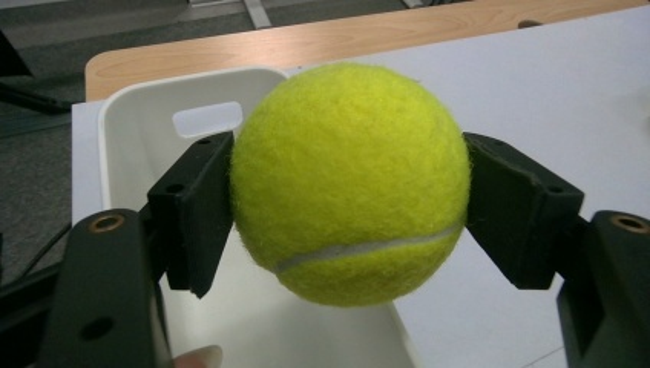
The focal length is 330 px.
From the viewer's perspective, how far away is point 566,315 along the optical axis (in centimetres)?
7.3

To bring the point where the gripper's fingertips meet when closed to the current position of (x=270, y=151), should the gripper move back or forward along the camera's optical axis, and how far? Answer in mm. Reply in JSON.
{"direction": "back", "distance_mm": 25}

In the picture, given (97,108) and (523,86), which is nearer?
(97,108)

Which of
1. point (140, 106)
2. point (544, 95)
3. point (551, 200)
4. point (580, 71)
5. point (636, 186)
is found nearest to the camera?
point (551, 200)

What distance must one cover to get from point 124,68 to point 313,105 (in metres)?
0.358

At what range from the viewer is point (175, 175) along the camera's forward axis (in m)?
0.082

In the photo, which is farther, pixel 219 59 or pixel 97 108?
pixel 219 59

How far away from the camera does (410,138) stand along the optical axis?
79 millimetres

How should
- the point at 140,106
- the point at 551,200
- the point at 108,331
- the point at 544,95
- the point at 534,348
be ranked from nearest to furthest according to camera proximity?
the point at 108,331 < the point at 551,200 < the point at 140,106 < the point at 534,348 < the point at 544,95

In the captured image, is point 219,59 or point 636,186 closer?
point 636,186

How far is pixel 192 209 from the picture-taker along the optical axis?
75 millimetres

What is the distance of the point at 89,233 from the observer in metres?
0.069

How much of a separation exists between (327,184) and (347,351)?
14.9 centimetres

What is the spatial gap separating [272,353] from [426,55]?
0.329 meters

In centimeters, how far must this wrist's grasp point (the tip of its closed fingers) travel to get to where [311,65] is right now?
26.9

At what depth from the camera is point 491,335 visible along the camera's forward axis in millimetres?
211

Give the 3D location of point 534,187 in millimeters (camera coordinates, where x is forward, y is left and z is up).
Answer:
(76, -48, -1)

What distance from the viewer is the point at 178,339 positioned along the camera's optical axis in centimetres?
18.8

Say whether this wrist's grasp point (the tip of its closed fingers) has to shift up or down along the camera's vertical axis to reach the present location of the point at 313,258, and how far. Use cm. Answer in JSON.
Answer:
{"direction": "down", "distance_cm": 2.3}

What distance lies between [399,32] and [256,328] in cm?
38.6

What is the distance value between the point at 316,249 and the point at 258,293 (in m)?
0.148

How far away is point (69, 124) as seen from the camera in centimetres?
115.0

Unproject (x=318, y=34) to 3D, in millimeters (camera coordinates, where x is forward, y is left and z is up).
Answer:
(408, 9, 184)

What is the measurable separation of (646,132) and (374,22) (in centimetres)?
31.9

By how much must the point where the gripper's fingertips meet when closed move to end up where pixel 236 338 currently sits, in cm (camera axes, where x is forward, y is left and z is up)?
(8.9, 5.7, -9.6)

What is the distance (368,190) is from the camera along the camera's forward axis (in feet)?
0.250

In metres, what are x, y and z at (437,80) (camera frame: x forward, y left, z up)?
(0.345, -0.117, 0.108)
